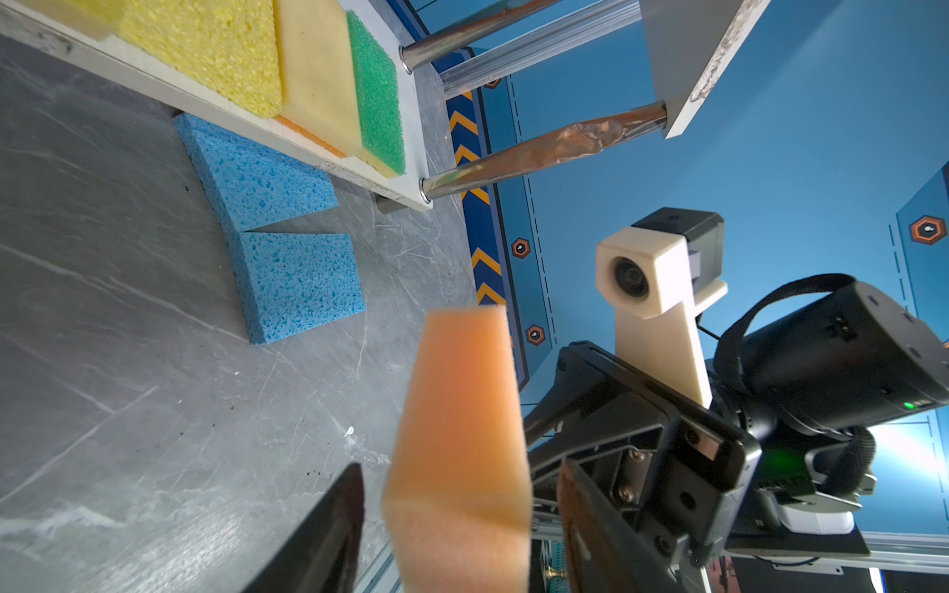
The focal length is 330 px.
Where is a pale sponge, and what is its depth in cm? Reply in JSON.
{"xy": [456, 497], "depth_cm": 6.3}
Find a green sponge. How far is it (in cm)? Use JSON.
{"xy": [377, 83], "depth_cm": 30.7}
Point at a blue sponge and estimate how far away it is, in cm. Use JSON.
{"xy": [298, 276], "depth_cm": 27.6}
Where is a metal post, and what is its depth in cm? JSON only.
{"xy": [584, 139], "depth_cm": 34.7}
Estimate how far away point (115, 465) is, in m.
0.17
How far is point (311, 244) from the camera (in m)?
0.29
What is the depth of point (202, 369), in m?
0.21
